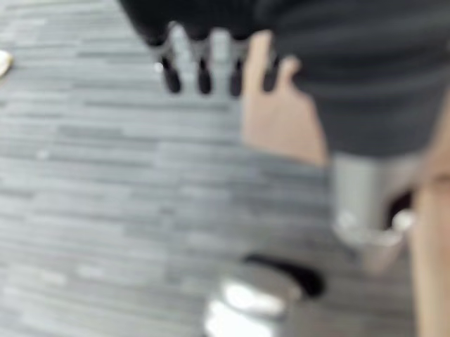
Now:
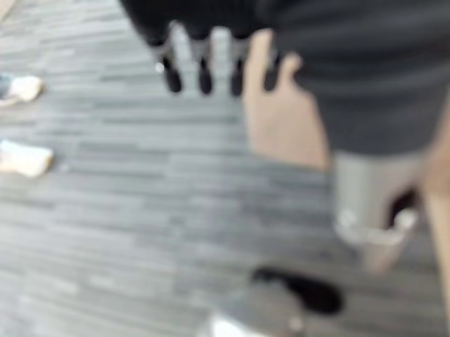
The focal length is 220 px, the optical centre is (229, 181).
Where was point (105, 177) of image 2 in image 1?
[88, 164]
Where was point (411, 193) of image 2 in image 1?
on the gripper
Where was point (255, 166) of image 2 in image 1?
[246, 157]
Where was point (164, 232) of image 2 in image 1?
[155, 221]
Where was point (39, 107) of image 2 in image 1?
[9, 85]
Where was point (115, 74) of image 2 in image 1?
[94, 51]
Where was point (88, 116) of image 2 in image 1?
[66, 96]
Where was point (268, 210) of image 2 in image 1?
[258, 201]
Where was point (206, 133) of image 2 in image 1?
[196, 121]
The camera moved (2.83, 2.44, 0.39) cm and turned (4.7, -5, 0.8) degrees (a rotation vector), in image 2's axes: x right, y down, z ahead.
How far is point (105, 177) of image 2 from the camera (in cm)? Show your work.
Same point in image 1: (88, 164)
Lens distortion: small
Corrected for the turn = (88, 164) rotated by (-4.7, 5, -0.8) degrees = (114, 184)
Shift in x = 114 - 105 = 9 px, too small to triangulate
Depth by eye ≈ 71.1 cm
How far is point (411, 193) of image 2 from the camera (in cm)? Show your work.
Same point in image 1: it moves with the camera, so can't triangulate
Depth by eye ≈ 15.9 cm
